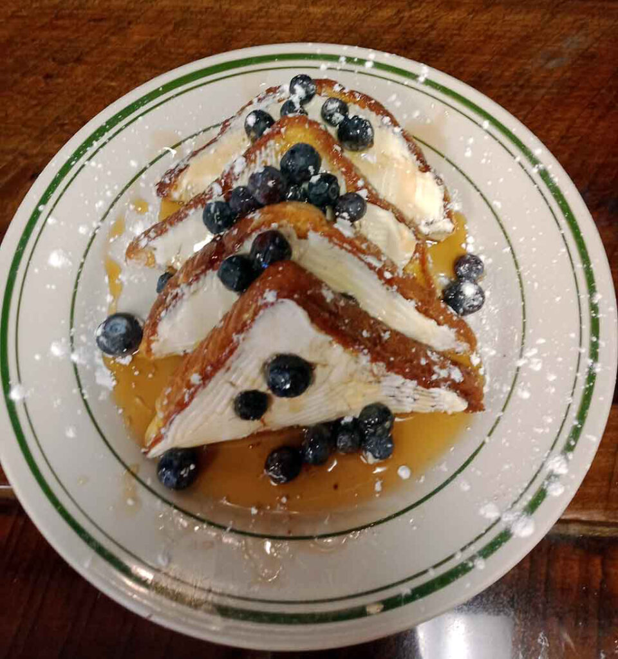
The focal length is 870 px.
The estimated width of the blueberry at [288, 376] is 1.8 centimeters.
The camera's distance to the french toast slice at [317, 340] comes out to 33.2 centimeters.
